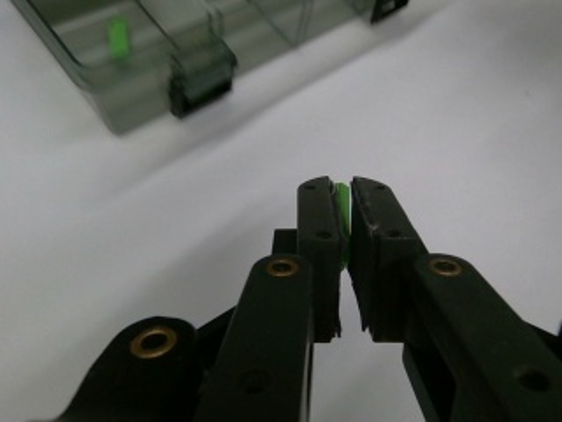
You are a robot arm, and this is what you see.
Operator: Give the depth of the spot at (338, 391) relative to the camera. [m]
Robot: 0.131 meters.
Operator: Give the depth of the spot at (476, 97) relative to the camera. [m]
Robot: 0.196 meters.
Operator: Give the depth of the spot at (436, 334) relative to the camera. [m]
Robot: 0.062 meters.
Operator: Give the depth of the spot at (213, 36) relative to the camera. [m]
Robot: 0.139 meters.
Operator: Give the depth of the spot at (227, 201) relative to the camera. [m]
Robot: 0.153 meters.
Operator: Give the depth of the spot at (285, 211) relative to the camera. [m]
Robot: 0.155 meters.
